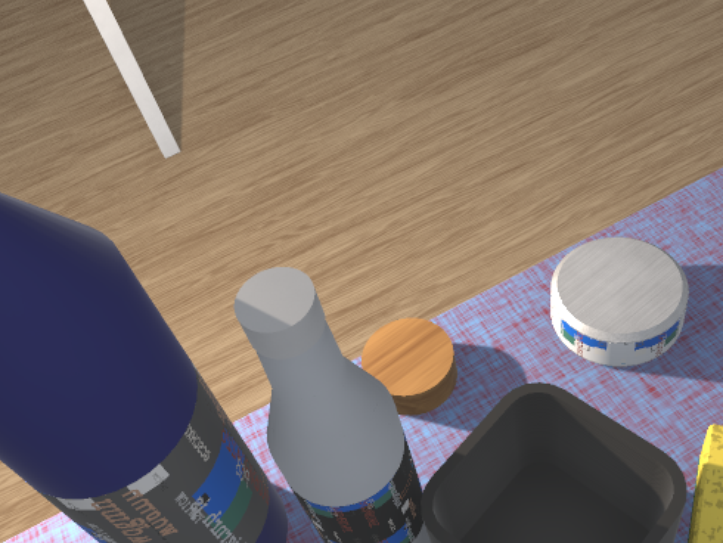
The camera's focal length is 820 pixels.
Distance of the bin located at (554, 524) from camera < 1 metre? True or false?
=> True
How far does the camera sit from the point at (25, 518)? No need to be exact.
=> 1.3 metres
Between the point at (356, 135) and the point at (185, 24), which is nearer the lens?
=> The point at (356, 135)
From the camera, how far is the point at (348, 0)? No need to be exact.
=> 2.1 metres
